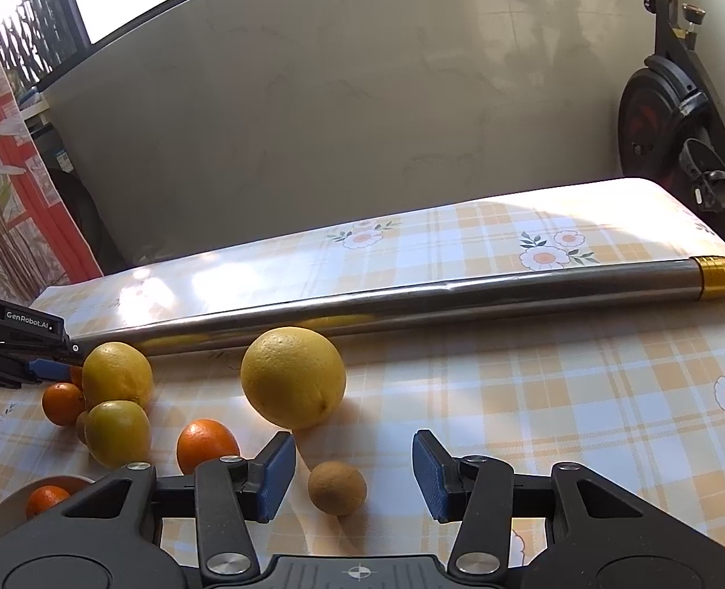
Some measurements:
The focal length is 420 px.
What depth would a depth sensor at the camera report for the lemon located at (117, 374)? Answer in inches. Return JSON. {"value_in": 10}
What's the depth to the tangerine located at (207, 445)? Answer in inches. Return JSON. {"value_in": 8}
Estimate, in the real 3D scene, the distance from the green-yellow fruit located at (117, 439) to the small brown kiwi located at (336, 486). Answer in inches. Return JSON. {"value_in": 6}
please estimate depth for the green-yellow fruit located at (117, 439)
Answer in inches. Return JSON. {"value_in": 8}
